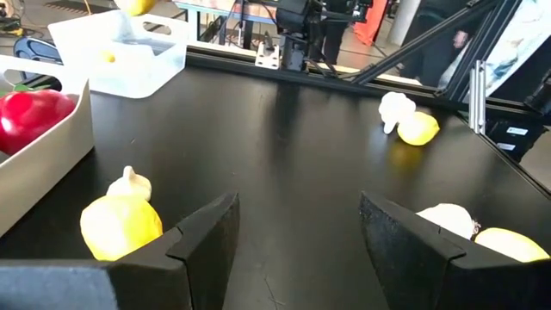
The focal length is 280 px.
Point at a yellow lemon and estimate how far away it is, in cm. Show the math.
Location: (417, 127)
Opposite edges: (403, 139), (434, 118)
Span in the image = √((434 - 403)² + (139 - 118)²) = 37 px
True span ≈ 5.8 cm
Depth = focal length · true span / span in the image = 280 · 5.8 / 37 = 43.9 cm
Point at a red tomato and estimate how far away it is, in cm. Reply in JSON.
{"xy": [33, 110], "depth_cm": 24.6}
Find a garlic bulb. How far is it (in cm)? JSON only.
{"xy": [448, 215], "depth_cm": 27.1}
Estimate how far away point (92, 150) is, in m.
0.308
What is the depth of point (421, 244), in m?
0.068
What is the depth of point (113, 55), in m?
0.386
